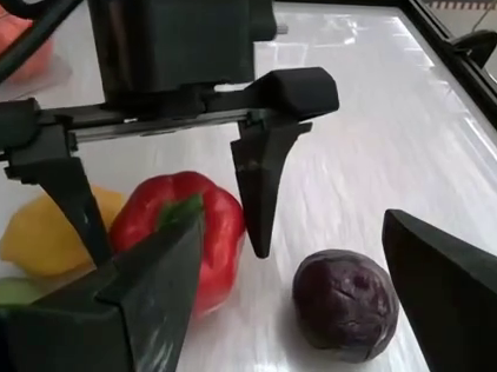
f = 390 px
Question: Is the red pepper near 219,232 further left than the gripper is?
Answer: Yep.

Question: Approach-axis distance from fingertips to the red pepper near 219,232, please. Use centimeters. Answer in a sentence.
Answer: The remaining forward travel before the fingers are even with the red pepper near 219,232 is 8.6 centimeters.

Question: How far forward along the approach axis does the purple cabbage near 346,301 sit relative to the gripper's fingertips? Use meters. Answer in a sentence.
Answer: Along the tool axis, the purple cabbage near 346,301 sits beyond the tool tip by 0.072 meters.

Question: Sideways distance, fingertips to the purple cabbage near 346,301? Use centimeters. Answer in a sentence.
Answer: The lateral move that lines the hand up with the purple cabbage near 346,301 is 3.6 centimeters to the right.

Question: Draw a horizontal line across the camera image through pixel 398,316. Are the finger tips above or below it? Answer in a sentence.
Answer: The finger tips appear above pixel 398,316 in the camera image.

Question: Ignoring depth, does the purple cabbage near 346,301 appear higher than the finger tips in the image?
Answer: Nope.

